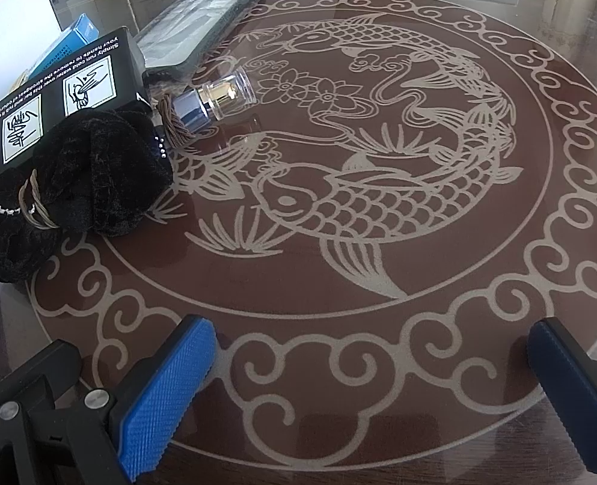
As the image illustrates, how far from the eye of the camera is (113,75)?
0.157 m

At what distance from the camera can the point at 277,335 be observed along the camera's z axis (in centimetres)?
11.8

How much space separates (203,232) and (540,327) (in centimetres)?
12.5

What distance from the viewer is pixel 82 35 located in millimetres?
173

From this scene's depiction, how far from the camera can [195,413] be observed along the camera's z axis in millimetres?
108

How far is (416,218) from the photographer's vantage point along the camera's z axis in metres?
0.133

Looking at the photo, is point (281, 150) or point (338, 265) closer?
point (338, 265)

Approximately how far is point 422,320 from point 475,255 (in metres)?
0.032

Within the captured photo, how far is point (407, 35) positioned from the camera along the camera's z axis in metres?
0.205

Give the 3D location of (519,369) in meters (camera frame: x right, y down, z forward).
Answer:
(0.068, 0.042, 0.097)

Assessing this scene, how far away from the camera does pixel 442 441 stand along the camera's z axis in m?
0.092

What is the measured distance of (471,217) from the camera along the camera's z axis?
0.129 m

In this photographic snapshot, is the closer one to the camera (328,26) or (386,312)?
(386,312)

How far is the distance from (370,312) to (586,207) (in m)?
0.104

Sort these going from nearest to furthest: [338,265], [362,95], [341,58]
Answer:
[338,265], [362,95], [341,58]

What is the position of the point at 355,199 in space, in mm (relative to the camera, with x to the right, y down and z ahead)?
(22, -17, 142)

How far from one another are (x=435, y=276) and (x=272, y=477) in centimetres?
8.5

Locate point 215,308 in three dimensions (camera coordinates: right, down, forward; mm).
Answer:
(-29, 23, 127)

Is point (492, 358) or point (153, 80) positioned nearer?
point (492, 358)

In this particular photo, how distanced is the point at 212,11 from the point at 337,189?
7.95 inches

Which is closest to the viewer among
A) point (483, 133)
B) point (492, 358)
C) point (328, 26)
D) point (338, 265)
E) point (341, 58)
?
point (492, 358)

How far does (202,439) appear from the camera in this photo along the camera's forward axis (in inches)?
4.08

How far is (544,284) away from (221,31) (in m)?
0.252
